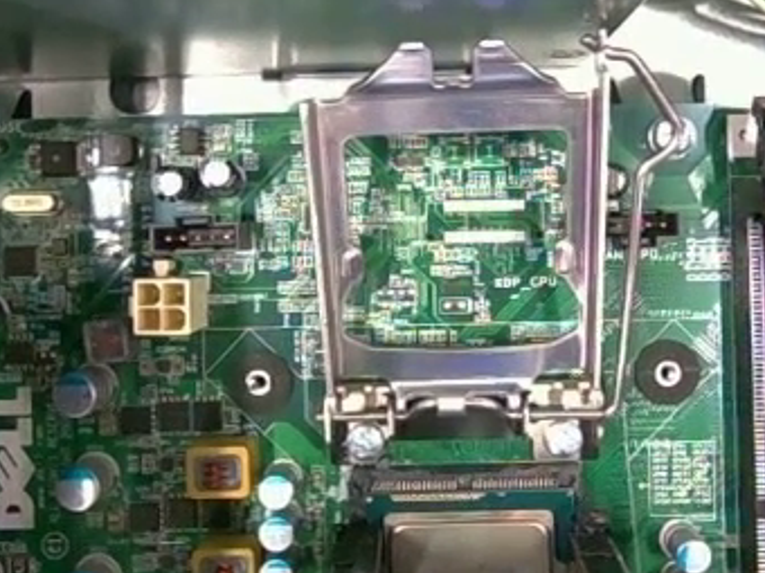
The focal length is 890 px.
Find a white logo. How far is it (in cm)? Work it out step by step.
Position in the image: (12, 470)
Endpoints: (13, 398), (13, 529)
Apparent span = 529 − 398 = 131 px
Physical span ≈ 2.4 cm
Depth = focal length × physical span / apparent span = 890 × 2.4 / 131 = 16.3 cm
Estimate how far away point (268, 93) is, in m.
0.170
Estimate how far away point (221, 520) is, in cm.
16.2
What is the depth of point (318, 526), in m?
0.163
